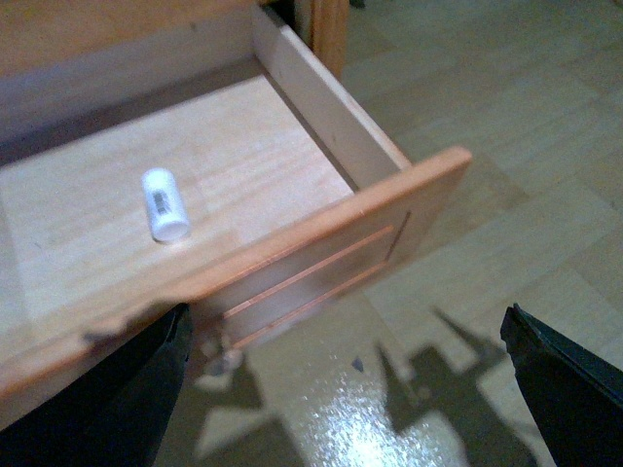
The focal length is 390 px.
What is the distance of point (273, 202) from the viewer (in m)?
0.313

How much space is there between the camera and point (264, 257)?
0.161m

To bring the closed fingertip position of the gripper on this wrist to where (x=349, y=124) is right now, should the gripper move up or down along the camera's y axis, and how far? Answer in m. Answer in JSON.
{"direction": "up", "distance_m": 0.105}

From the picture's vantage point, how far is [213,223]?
30.5 cm

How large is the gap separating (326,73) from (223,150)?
0.110m

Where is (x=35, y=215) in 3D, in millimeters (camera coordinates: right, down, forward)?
(-218, -19, 305)

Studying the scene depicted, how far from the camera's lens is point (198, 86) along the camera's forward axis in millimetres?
371

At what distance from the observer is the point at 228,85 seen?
1.222 feet

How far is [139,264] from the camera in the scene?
28.8 cm

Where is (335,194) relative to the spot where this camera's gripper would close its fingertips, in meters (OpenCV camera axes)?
(0.011, -0.058, 0.213)

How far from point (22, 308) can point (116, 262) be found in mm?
68

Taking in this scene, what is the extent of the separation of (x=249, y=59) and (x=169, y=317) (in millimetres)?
360

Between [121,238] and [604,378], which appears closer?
[604,378]

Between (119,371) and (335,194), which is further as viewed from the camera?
(335,194)

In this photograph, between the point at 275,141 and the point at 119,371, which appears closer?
the point at 119,371

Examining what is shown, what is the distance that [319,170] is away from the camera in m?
0.327

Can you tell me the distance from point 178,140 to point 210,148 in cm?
3.1

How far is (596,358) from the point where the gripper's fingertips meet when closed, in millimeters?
54

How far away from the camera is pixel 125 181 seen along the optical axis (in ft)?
1.054

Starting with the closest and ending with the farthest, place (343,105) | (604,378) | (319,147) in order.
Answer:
(604,378) → (343,105) → (319,147)

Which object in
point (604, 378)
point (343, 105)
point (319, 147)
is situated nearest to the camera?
point (604, 378)

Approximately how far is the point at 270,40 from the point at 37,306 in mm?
281

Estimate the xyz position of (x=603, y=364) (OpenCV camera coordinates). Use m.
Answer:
(0.058, 0.025, 0.077)

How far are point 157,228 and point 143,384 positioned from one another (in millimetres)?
229

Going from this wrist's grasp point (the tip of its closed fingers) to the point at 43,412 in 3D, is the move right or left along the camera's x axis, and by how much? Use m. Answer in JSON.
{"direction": "left", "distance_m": 0.053}

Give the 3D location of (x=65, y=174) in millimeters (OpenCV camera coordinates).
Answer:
(-206, -54, 323)

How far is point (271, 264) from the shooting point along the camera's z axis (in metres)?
0.164
